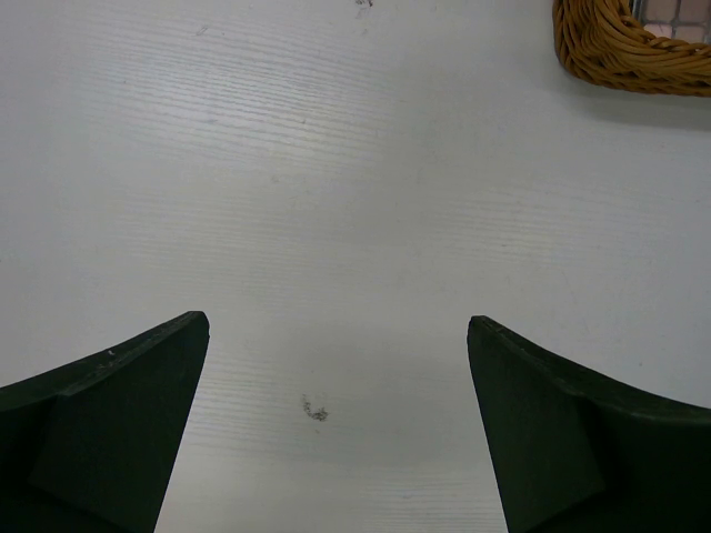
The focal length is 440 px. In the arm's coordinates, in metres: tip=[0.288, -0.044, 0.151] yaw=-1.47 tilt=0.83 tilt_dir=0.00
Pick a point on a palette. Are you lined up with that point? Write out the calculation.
Palette: pixel (674, 19)
Where the gripper would land if lowered vertically: (318, 287)
Offset right in the picture ≈ 0.213 m
Offset up in the picture ≈ 0.166 m
Picture right, in the arm's axes = (cos(yaw), sin(yaw)) = (cos(-1.47), sin(-1.47)) = (0.101, -0.995)
Picture up, in the arm's axes = (-sin(yaw), cos(yaw)) = (0.995, 0.101)
Move = offset right × picture right + offset up × picture up = 0.213 × (0.101, -0.995) + 0.166 × (0.995, 0.101) = (0.187, -0.195) m
New position = tip + move = (0.288, -0.044) + (0.187, -0.195) = (0.475, -0.239) m
Distance to move = √(0.187² + (-0.195)²) = 0.270 m
Lined up (within 0.02 m)? 0.270 ≥ 0.02, so no
